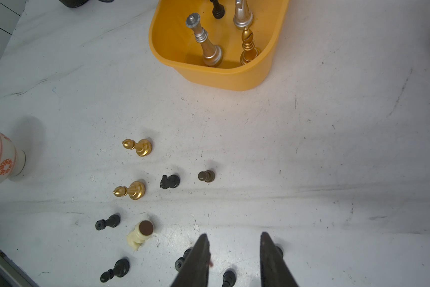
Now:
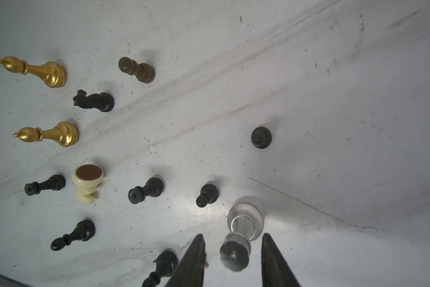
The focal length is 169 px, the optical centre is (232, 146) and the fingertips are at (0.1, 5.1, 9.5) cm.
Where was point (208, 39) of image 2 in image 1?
[256, 173]
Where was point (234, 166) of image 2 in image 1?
[252, 265]
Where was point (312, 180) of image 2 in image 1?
out of view
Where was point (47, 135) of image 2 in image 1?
[128, 192]
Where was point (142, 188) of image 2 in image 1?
[184, 259]
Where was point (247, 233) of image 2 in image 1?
out of view
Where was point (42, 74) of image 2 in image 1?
[140, 148]
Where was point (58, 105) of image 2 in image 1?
[137, 166]
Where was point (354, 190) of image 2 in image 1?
out of view
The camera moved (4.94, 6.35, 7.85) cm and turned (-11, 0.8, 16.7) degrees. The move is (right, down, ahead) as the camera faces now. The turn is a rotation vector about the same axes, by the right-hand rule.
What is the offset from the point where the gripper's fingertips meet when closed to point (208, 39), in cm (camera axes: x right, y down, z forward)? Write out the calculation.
Same point in image 1: (256, 173)
Lens distortion: small, but non-square pixels can throw off triangulation
Depth ≈ 13.9 cm
Right of the camera ≈ -2.0 cm
Down from the camera ≈ -8.2 cm
Offset = (right, down, depth) − fingertips = (-2.0, -8.2, 13.9) − (0.1, 5.1, 9.5) = (-2.1, -13.3, 4.4) cm
If I closed now, would that point be between the fingertips? no
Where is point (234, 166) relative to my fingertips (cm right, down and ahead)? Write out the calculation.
Same point in image 1: (252, 265)
Lens distortion: small, but non-square pixels can throw off triangulation
Depth ≈ 14.2 cm
Right of the camera = (x − centre x) × depth ÷ focal length = (234 − 232) × 14.2 ÷ 169 = 0.2 cm
Down from the camera = (y − centre y) × depth ÷ focal length = (166 − 146) × 14.2 ÷ 169 = 1.7 cm
Offset = (right, down, depth) − fingertips = (0.2, 1.7, 14.2) − (0.1, 5.1, 9.5) = (0.1, -3.4, 4.7) cm
If I closed now, would that point be between the fingertips? no
